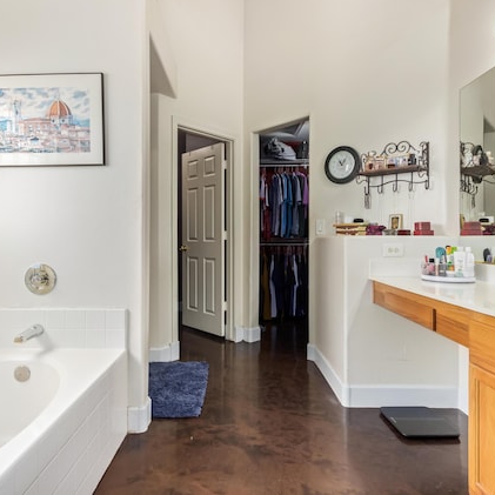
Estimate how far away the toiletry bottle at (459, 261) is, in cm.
172.6
